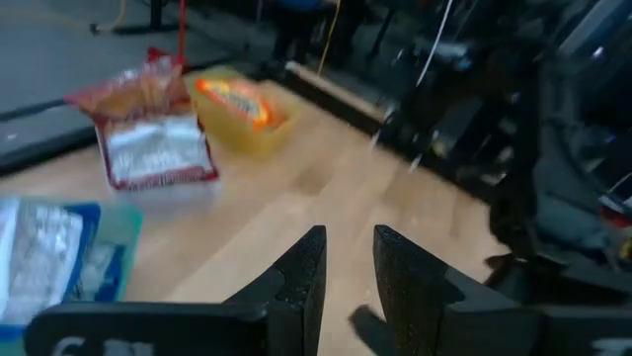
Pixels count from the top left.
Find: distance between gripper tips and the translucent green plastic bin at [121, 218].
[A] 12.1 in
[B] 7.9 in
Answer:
[A] 12.1 in
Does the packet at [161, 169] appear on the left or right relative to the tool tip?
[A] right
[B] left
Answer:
[B] left
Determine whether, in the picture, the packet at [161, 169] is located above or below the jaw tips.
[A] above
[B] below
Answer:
[A] above
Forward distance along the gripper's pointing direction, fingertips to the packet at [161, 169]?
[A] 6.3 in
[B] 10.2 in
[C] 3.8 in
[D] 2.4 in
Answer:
[B] 10.2 in
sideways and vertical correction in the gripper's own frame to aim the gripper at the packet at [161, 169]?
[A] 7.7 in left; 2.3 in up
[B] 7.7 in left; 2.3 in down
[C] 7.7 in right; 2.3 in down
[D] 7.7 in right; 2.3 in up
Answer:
[B] 7.7 in left; 2.3 in down
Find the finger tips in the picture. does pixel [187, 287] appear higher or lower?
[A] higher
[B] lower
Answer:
[B] lower
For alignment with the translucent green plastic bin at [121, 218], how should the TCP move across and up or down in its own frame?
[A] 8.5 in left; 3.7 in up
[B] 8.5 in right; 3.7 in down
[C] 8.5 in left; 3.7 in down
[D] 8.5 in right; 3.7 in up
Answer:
[C] 8.5 in left; 3.7 in down
